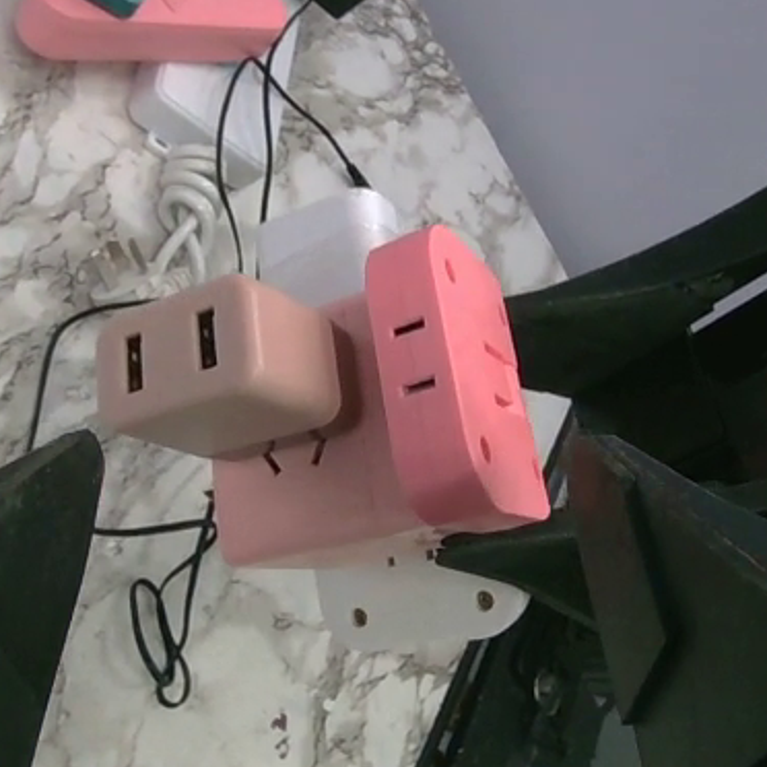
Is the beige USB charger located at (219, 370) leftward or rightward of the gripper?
left
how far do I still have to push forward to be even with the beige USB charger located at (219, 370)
1.4 centimeters
